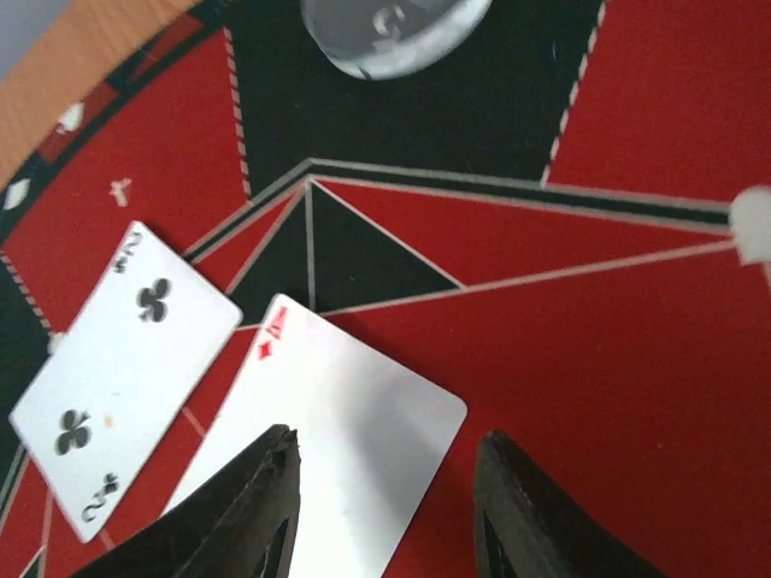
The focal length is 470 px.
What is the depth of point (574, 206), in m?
0.109
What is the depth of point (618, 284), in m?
0.101
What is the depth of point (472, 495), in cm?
10.2
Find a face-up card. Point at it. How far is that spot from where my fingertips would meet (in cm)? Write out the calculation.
Where the fingertips would meet: at (392, 447), depth ≈ 9.6 cm
Face-up card: at (153, 324), depth ≈ 15.1 cm
Ahead = object depth − fingertip depth = 15.1 − 9.6 = 5.5 cm
Right of the fingertips ≈ -7.6 cm
Down from the fingertips ≈ -2.0 cm
Total distance = √(ahead² + right² + down²) = √(5.5² + (-7.6)² + (-2.0)²) = 9.6 cm
